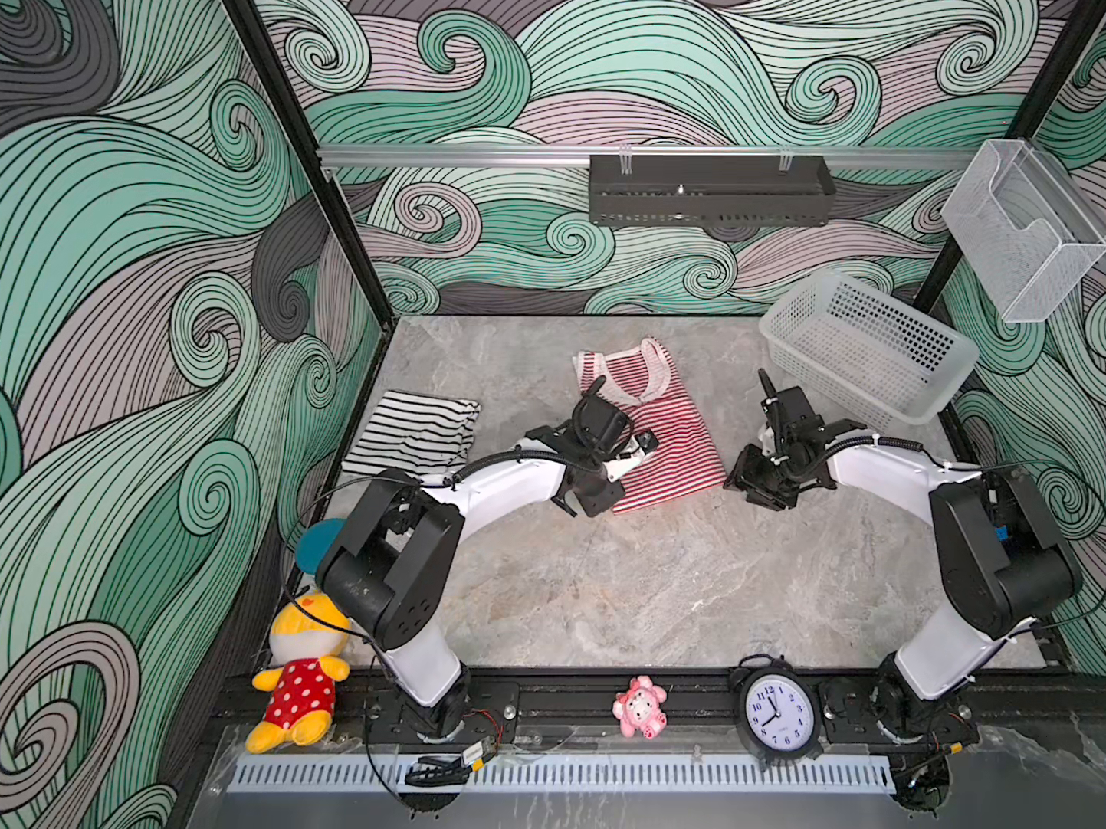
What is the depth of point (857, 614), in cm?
83.6
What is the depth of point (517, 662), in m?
0.794
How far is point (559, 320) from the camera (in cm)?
123.2
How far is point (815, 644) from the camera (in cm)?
81.0
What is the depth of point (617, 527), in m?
0.926
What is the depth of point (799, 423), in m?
0.763
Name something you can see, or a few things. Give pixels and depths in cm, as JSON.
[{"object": "black base rail", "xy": [500, 708], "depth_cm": 74.7}, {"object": "white plastic laundry basket", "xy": [875, 350], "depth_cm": 116.7}]
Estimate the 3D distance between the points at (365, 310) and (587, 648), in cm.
82.7
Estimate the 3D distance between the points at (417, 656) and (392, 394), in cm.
60.7
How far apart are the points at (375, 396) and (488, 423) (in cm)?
23.7
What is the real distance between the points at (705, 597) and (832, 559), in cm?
21.6
